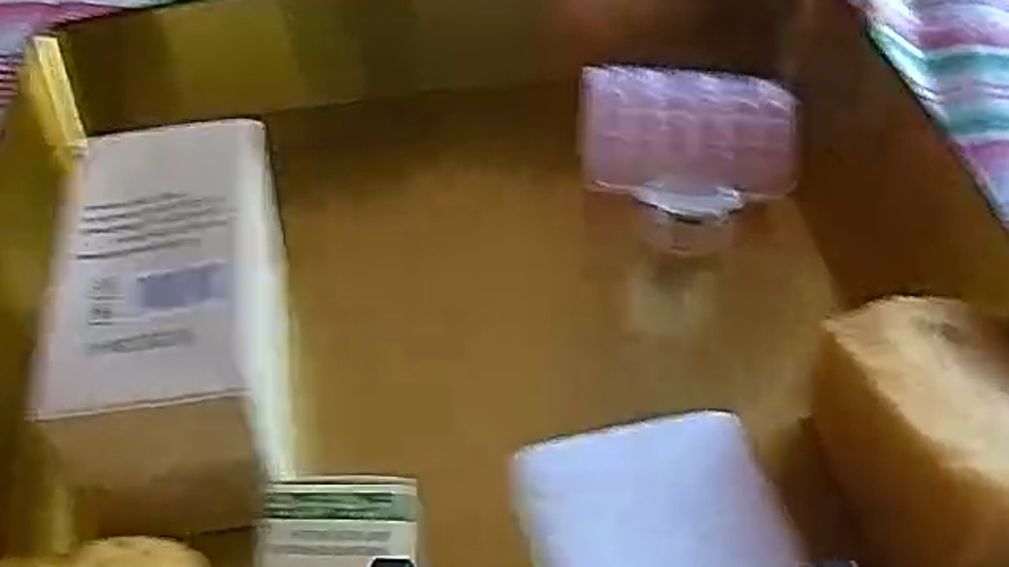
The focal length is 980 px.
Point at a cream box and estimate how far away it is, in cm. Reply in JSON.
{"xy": [159, 312], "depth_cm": 20.1}
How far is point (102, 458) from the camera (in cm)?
19.0
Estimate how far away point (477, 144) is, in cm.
32.5
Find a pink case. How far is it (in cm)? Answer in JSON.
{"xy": [689, 138], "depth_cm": 29.3}
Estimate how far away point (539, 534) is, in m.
0.211
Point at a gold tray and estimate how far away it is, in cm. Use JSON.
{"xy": [475, 43], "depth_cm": 32.4}
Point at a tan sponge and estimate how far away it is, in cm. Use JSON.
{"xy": [967, 455], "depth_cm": 20.2}
